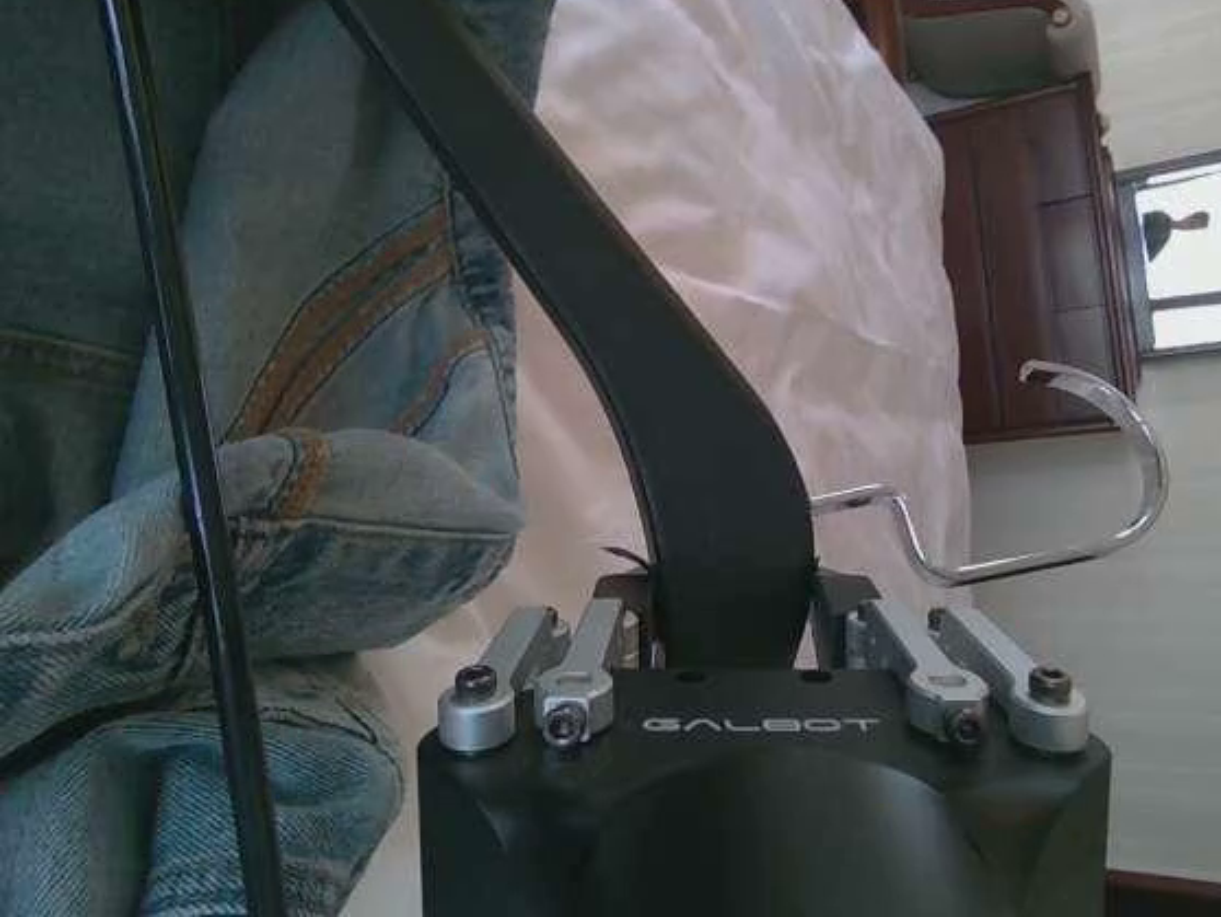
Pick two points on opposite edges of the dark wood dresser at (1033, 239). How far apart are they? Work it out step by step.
Actual size ≈ 112.5 cm
Edge pixels: (1017, 96), (1055, 433)
Size in the image = √((1055 - 1017)² + (433 - 96)²) = 339 px
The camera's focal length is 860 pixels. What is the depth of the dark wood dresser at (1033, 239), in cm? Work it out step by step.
Depth = focal length × actual size / size in the image = 860 × 112.5 / 339 = 285.4 cm
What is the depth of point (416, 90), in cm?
19.2
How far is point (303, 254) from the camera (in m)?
0.312
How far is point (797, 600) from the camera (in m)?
0.199
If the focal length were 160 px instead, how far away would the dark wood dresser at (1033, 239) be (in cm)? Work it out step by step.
Depth = focal length × actual size / size in the image = 160 × 112.5 / 339 = 53.1 cm
